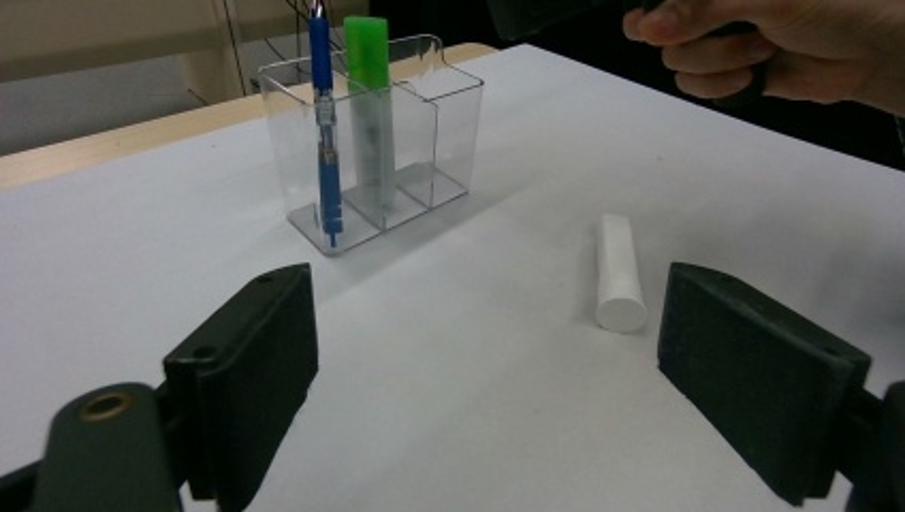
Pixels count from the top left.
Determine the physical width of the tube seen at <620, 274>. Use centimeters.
Probably around 2.2 centimeters.
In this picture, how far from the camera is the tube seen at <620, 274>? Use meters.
It's 0.264 meters away.
